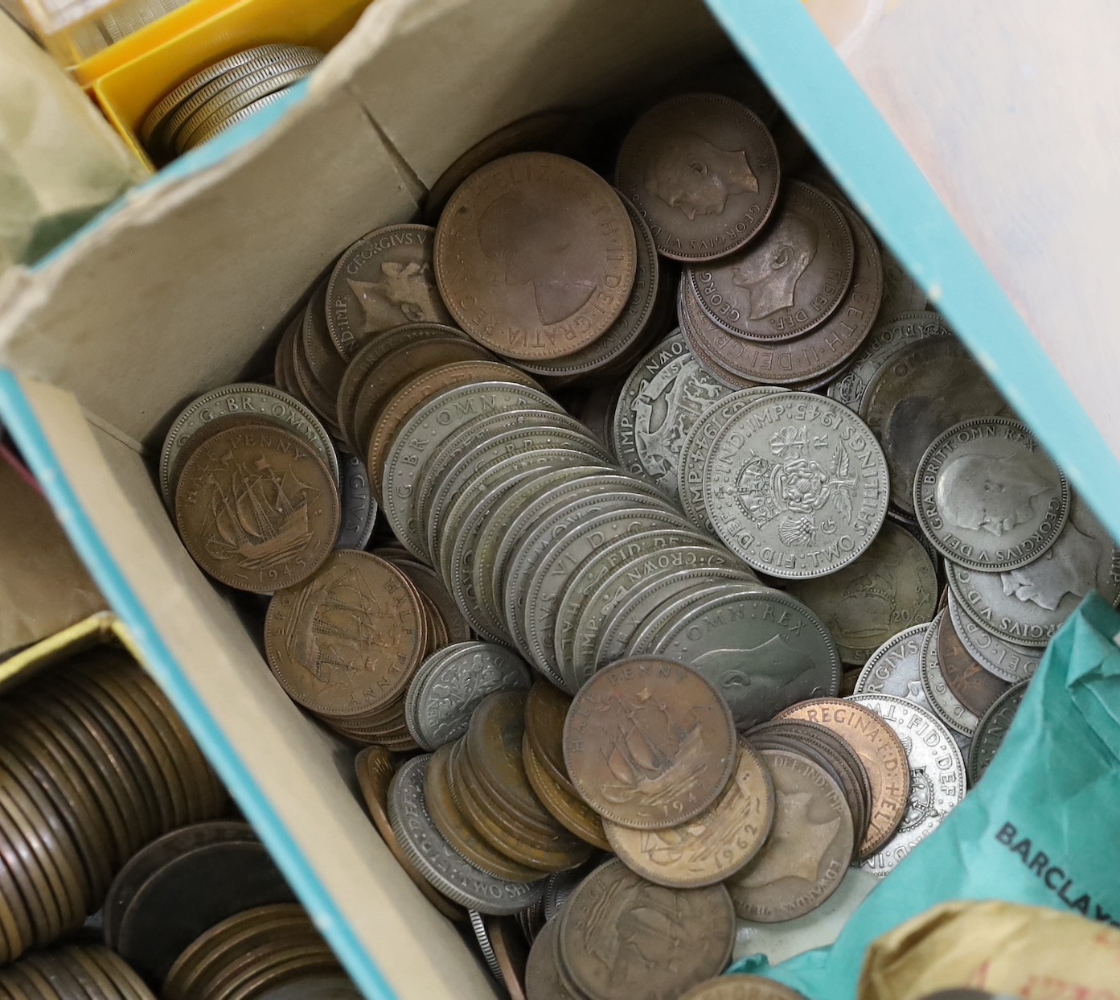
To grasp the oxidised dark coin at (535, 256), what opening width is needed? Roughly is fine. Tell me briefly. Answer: About 3 centimetres.
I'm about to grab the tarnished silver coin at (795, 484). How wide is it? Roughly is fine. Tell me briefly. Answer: Somewhere near 3 centimetres.
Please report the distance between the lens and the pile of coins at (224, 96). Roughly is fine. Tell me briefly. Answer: Roughly 23 centimetres.
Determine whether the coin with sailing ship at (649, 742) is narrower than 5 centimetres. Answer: yes
